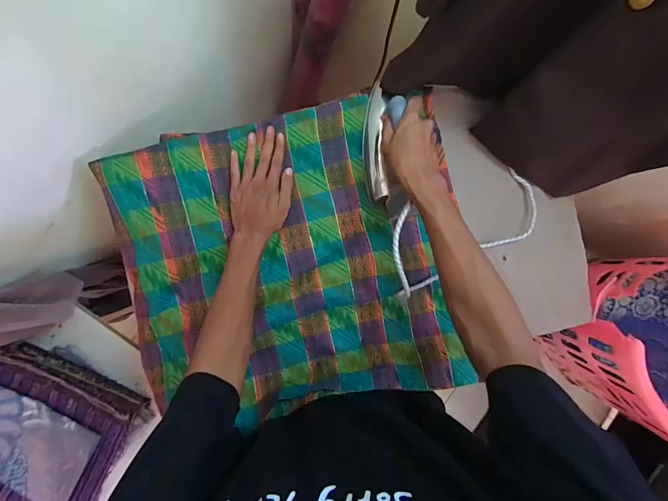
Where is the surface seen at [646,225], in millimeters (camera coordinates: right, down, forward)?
(726, -59, 783)

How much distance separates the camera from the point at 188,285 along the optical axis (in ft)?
1.821

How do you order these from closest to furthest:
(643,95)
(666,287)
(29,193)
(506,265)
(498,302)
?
(498,302) → (643,95) → (29,193) → (506,265) → (666,287)

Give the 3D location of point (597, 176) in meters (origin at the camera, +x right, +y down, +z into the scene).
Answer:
(0.424, -0.119, 0.543)

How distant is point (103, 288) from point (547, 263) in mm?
884

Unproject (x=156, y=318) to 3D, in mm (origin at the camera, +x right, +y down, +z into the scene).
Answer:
(-290, 113, 552)

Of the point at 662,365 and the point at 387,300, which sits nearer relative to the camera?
the point at 387,300

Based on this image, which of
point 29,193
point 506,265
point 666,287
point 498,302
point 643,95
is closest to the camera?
point 498,302

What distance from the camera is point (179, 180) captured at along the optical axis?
1.745 feet

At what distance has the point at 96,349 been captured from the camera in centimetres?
67.7

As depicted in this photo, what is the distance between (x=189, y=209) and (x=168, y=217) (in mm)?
33

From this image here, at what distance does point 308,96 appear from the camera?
986 mm

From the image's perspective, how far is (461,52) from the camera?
0.464 m

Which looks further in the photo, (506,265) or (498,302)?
(506,265)

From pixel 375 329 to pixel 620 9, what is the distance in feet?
1.651

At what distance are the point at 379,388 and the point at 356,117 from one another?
0.441m

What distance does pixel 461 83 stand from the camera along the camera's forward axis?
0.529 metres

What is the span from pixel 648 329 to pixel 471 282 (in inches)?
27.81

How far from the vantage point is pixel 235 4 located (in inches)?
23.90

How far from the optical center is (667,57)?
0.383m

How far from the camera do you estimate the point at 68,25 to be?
43.6 centimetres

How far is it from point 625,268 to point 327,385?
0.681 m

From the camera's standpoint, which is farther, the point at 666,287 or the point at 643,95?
the point at 666,287
